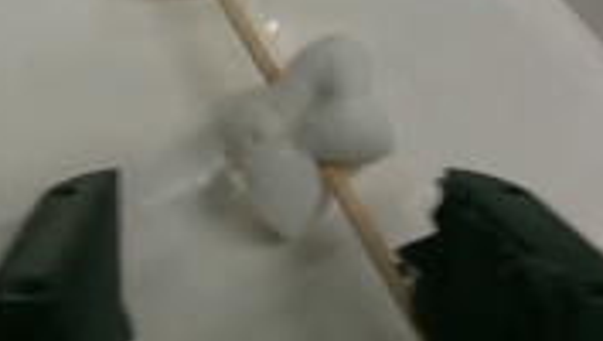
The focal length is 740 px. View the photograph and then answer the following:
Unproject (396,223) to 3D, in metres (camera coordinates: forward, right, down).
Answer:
(0.128, 0.016, 0.009)

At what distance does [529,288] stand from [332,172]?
49 mm

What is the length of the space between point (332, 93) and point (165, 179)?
0.031 metres

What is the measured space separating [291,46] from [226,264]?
4.7 cm

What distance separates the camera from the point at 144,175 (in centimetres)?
12.2

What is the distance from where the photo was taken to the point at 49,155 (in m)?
0.120

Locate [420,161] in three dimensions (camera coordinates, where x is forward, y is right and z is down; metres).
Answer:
(0.136, 0.021, -0.001)

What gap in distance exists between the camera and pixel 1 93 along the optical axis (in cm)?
12.4

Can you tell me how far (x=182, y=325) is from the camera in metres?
0.111

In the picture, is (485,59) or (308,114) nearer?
(308,114)

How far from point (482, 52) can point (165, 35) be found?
0.062 meters

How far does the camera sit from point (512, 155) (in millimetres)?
141

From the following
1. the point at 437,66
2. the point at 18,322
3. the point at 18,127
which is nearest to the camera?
the point at 18,322

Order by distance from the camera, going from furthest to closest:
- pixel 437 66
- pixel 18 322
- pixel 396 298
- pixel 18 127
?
pixel 437 66
pixel 18 127
pixel 396 298
pixel 18 322

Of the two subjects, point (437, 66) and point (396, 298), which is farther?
point (437, 66)

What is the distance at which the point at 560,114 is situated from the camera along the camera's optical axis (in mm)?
148

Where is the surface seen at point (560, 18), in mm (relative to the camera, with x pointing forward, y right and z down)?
(160, 52, -31)

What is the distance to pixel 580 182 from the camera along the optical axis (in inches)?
5.56

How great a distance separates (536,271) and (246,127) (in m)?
0.056

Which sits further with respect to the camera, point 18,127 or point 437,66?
point 437,66

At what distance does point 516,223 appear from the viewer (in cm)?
8.3

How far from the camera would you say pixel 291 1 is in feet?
0.487

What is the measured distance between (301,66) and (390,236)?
0.032 meters
